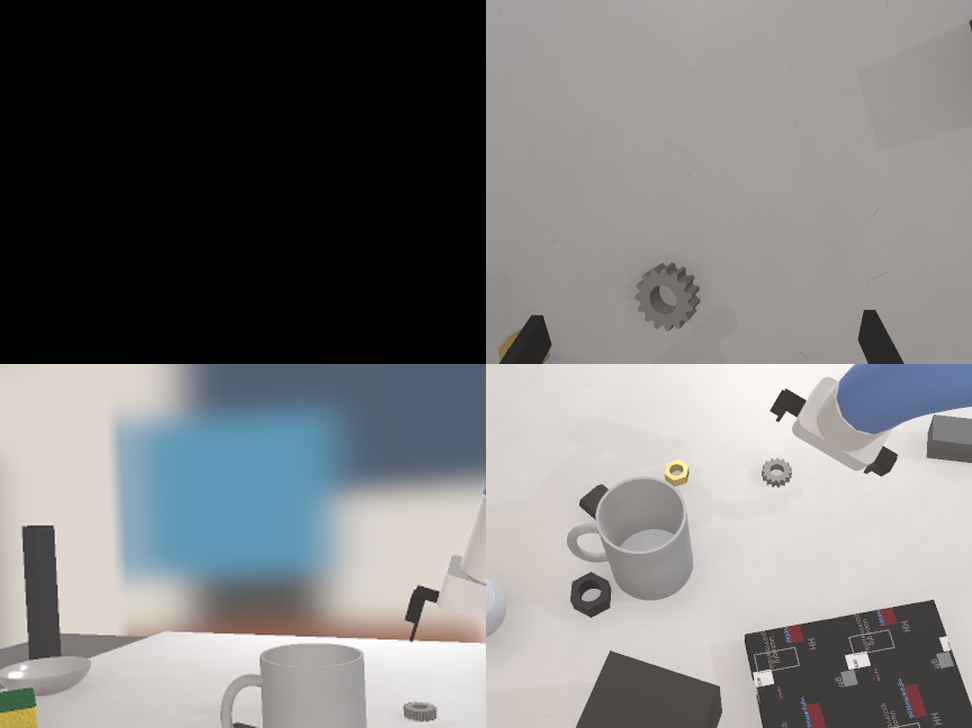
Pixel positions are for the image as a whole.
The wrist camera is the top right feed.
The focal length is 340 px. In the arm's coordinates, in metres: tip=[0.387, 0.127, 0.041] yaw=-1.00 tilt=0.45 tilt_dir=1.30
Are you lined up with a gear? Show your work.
Gear: pixel (657, 303)
Going straight down, the gripper lands at: (749, 265)
Error right in the picture ≈ -0.052 m
Error up in the picture ≈ -0.025 m
Picture right, in the arm's axes = (cos(yaw), sin(yaw)) = (cos(-1.00), sin(-1.00)) = (0.540, -0.841)
Picture up, in the arm's axes = (-sin(yaw), cos(yaw)) = (0.841, 0.540)
Move = error right · picture right + error up · picture up = -0.052 · (0.540, -0.841) + (-0.025) · (0.841, 0.540) = (-0.049, 0.030) m
Goal = tip + move = (0.387, 0.127) + (-0.049, 0.030) = (0.338, 0.157) m
Distance to move = √((-0.049)² + 0.030²) = 0.057 m
Lined up (within 0.02 m)? 0.057 ≥ 0.02, so no
